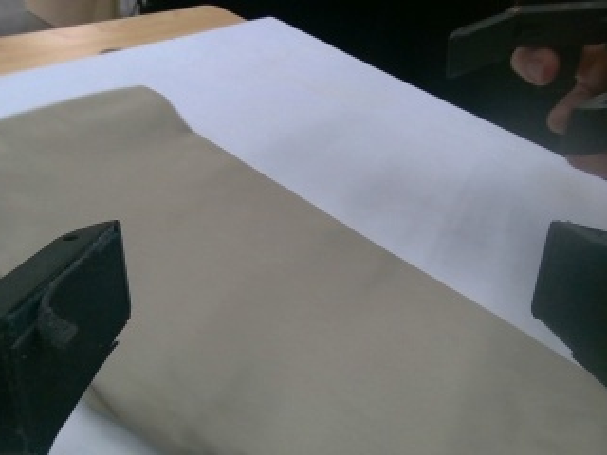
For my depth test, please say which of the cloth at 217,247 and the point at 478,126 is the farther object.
point at 478,126

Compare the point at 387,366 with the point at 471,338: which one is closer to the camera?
point at 387,366

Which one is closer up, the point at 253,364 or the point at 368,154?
point at 253,364

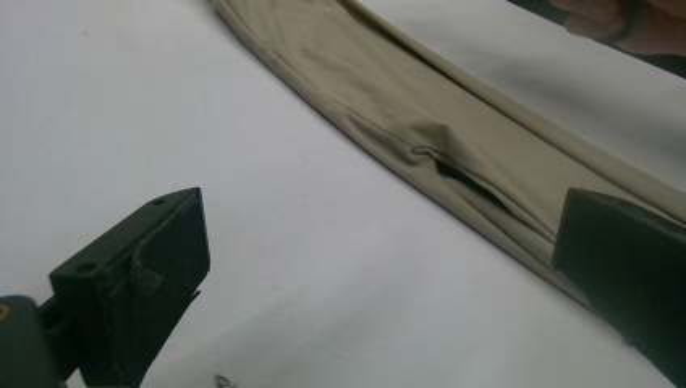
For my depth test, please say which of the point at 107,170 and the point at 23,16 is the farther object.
point at 23,16

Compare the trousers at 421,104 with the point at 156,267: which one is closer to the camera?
point at 156,267

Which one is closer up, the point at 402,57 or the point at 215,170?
point at 215,170

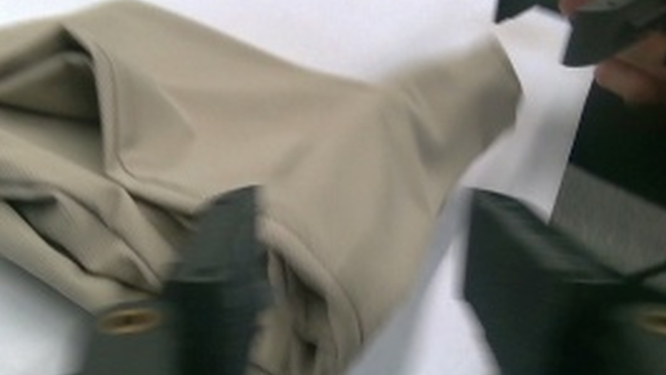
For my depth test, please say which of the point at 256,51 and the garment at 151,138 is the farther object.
point at 256,51

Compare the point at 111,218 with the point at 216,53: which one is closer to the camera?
point at 111,218

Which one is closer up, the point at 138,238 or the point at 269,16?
point at 138,238

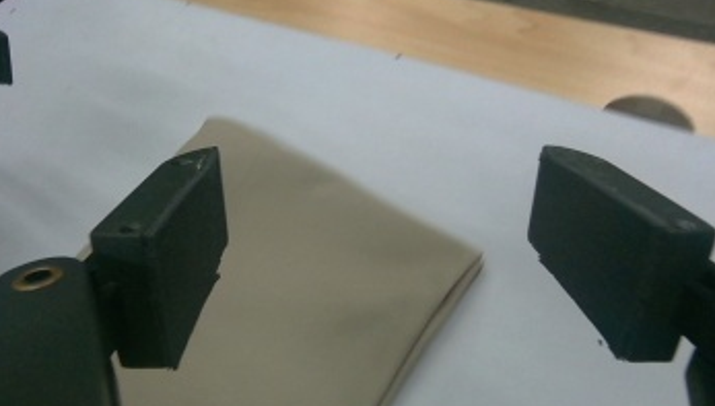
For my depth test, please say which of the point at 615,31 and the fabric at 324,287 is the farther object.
point at 615,31

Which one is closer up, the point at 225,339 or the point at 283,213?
point at 225,339

